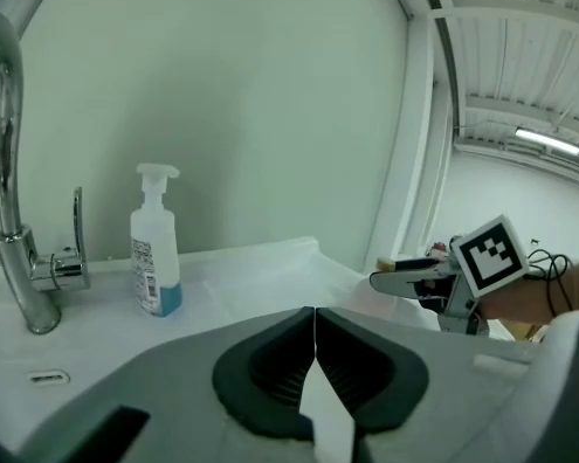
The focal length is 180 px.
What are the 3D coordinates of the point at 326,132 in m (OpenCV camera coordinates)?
(0.124, -0.348, 0.556)

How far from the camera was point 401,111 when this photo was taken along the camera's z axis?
2.894ft

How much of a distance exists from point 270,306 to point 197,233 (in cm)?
25.2

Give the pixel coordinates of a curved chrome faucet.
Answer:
[9,161]

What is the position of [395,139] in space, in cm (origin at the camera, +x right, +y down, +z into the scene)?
(67.9, -60.3, 93.4)

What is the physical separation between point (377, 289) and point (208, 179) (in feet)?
1.30

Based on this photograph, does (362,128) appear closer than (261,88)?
No

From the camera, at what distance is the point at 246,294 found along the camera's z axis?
0.28 m

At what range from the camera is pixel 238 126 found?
14.78 inches

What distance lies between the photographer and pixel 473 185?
93.74 inches

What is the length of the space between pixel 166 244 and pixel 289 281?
0.772 feet

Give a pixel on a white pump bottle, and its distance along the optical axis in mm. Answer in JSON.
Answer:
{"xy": [157, 248], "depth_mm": 164}

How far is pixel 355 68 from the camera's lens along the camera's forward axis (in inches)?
20.79

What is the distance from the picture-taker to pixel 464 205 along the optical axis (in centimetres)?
253.5

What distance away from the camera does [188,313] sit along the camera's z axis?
0.20m

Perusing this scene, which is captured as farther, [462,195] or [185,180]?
[462,195]

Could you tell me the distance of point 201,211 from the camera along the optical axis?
391 millimetres

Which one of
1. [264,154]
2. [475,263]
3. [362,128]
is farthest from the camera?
[362,128]

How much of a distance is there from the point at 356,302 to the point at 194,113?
0.48 meters
